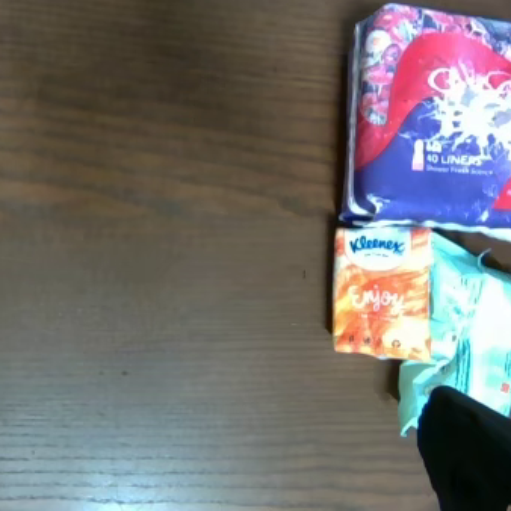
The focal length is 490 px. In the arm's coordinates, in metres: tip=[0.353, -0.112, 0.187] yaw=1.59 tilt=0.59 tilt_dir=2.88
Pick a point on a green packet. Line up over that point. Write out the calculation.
Green packet: pixel (480, 297)
Going straight down, the gripper lands at: (120, 334)
Error right in the image ≈ 0.205 m
Error up in the image ≈ 0.023 m
Image right, in the arm's axes = (cos(yaw), sin(yaw)) = (cos(1.59), sin(1.59)) = (-0.019, 1.000)
Image up, in the arm's axes = (-sin(yaw), cos(yaw)) = (-1.000, -0.019)
Move = error right * image right + error up * image up = 0.205 * (-0.019, 1.000) + 0.023 * (-1.000, -0.019) = (-0.027, 0.205) m
New position = tip + move = (0.353, -0.112) + (-0.027, 0.205) = (0.326, 0.093) m
Distance to move = sqrt((-0.027)^2 + 0.205^2) = 0.207 m
Lined up to begin with (within 0.02 m)? 0.207 >= 0.02, so no
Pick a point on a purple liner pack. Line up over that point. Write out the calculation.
Purple liner pack: pixel (460, 115)
Going straight down, the gripper lands at: (120, 334)
Error right in the image ≈ 0.175 m
Error up in the image ≈ 0.121 m
Image right, in the arm's axes = (cos(yaw), sin(yaw)) = (cos(1.59), sin(1.59)) = (-0.019, 1.000)
Image up, in the arm's axes = (-sin(yaw), cos(yaw)) = (-1.000, -0.019)
Move = error right * image right + error up * image up = 0.175 * (-0.019, 1.000) + 0.121 * (-1.000, -0.019) = (-0.124, 0.173) m
New position = tip + move = (0.353, -0.112) + (-0.124, 0.173) = (0.229, 0.061) m
Distance to move = sqrt((-0.124)^2 + 0.173^2) = 0.213 m
Lined up to begin with (within 0.02 m)? 0.213 >= 0.02, so no
